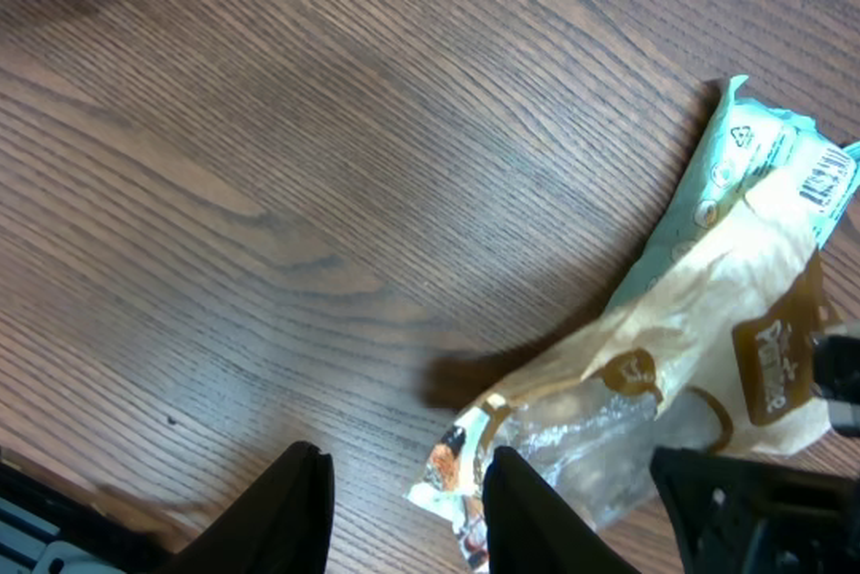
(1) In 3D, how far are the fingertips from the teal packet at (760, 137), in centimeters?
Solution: The straight-line distance between the gripper tips and the teal packet at (760, 137) is 23.3 cm.
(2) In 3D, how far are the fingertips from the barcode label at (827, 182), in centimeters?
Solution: The straight-line distance between the gripper tips and the barcode label at (827, 182) is 24.8 cm.
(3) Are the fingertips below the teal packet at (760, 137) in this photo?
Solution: Yes.
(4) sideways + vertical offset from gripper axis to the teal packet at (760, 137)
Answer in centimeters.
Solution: To line the gripper up with the teal packet at (760, 137) in its own frame, it should move 16.1 cm right and 3.1 cm up.
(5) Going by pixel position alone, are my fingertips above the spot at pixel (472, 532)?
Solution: Yes.
